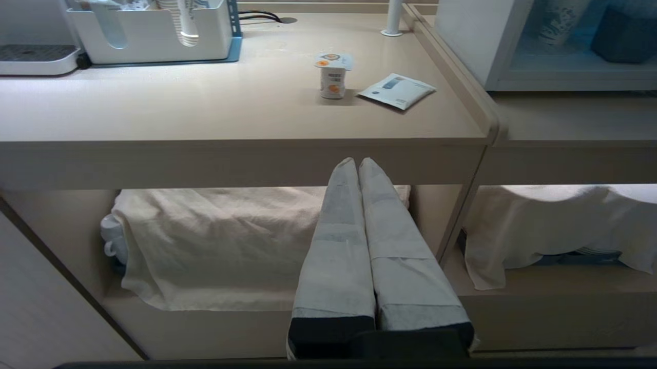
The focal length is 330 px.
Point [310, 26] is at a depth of 90.1 centimeters.
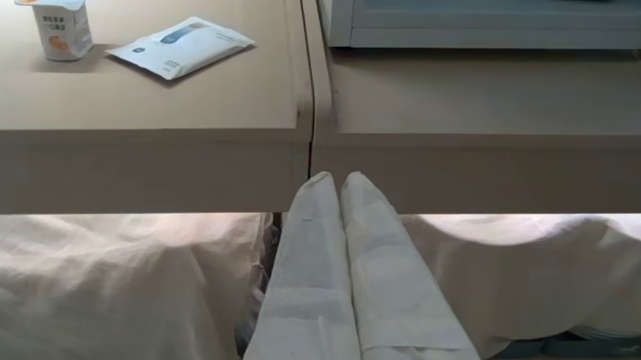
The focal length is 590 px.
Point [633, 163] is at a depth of 56.0 centimeters.
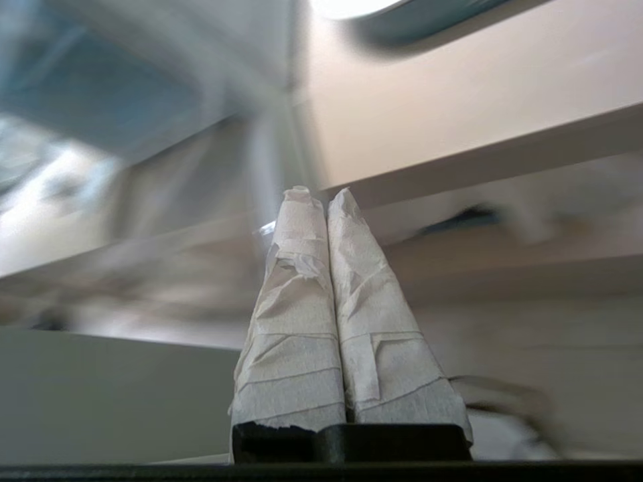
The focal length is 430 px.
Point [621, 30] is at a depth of 33.0 centimeters.
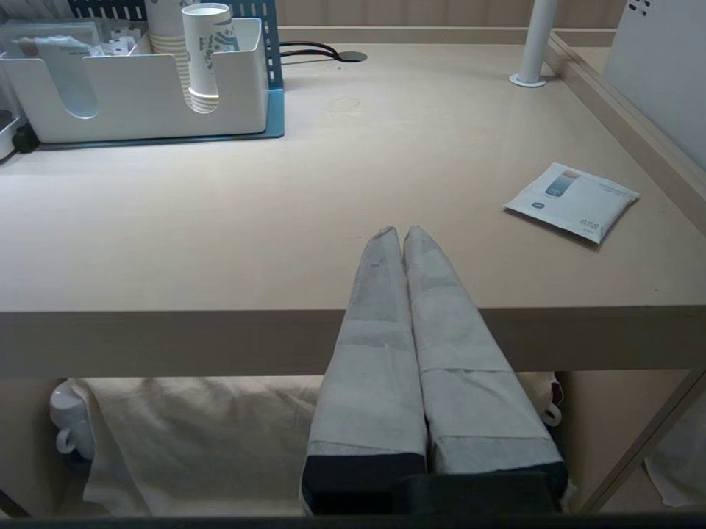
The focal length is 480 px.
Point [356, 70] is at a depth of 78.3 centimeters.
